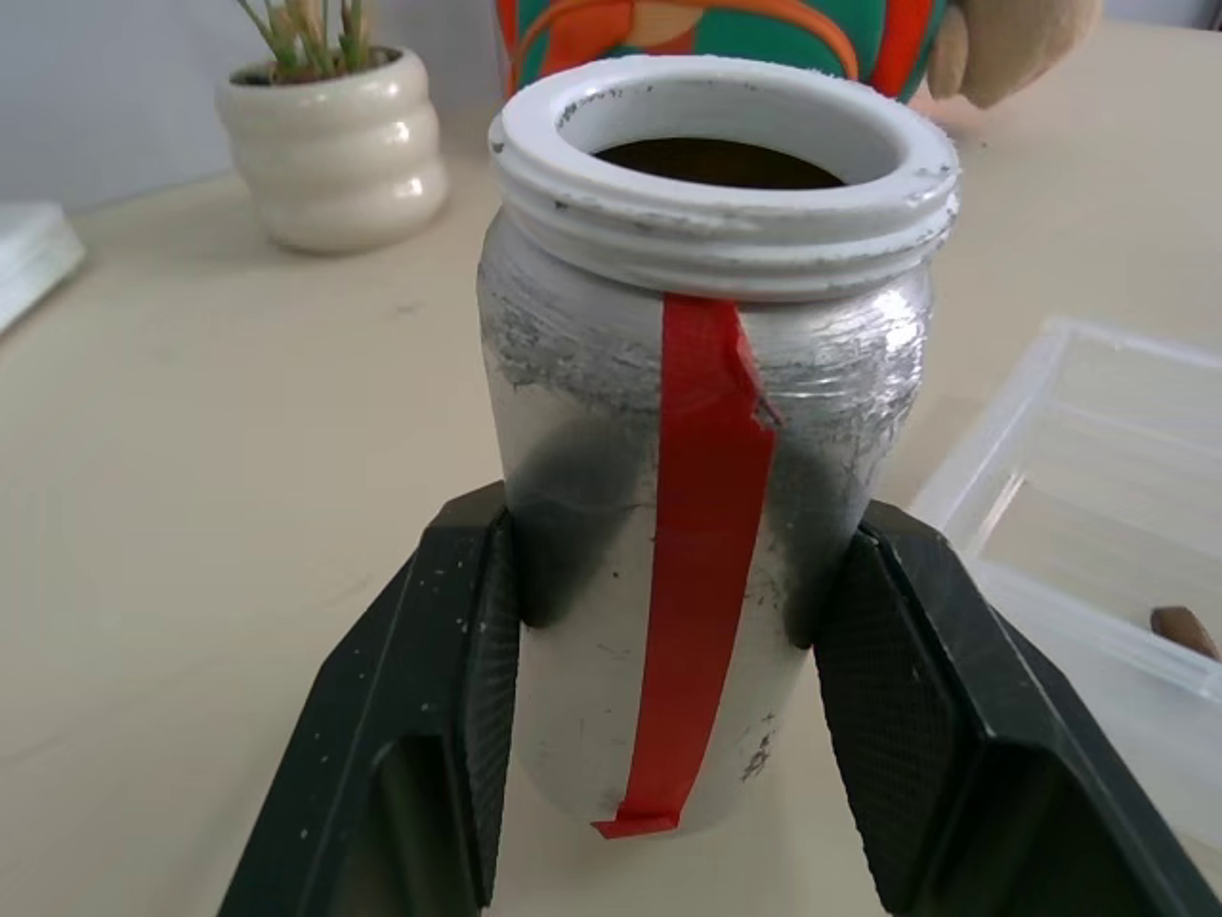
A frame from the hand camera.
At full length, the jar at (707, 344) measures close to 9.3 centimetres.
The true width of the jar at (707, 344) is 3.7 centimetres.
